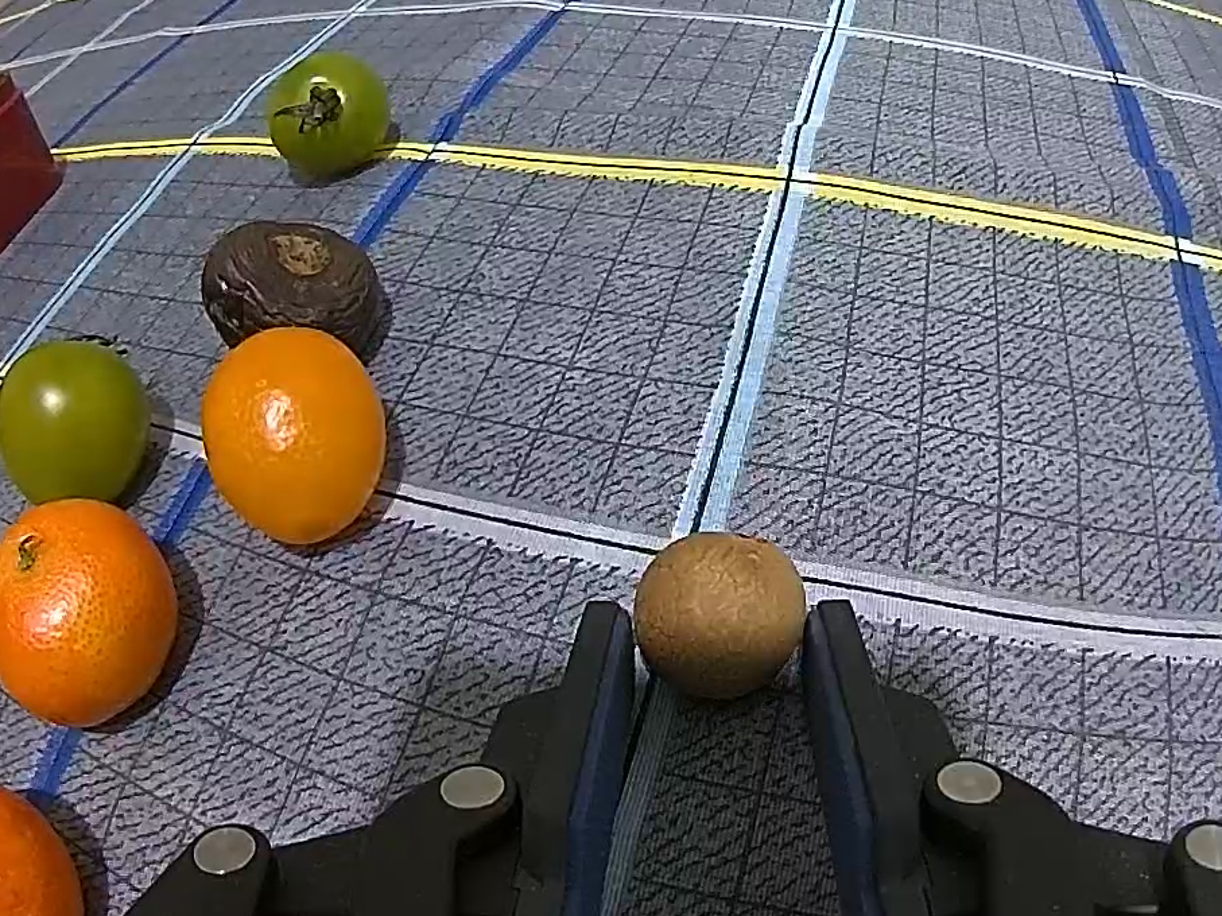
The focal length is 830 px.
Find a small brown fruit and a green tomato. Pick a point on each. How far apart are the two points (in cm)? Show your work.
Small brown fruit: at (722, 605), depth ≈ 10.9 cm
Green tomato: at (326, 107), depth ≈ 19.9 cm
Offset in the image plane ≈ 15.4 cm
Depth offset = 19.9 - 10.9 = 9.0 cm
Distance = sqrt(offset in the image plane^2 + depth offset^2) = sqrt(15.4^2 + 9.0^2) = 17.8 cm
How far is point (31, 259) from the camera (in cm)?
20.8
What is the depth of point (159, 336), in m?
0.18
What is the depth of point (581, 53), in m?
0.26
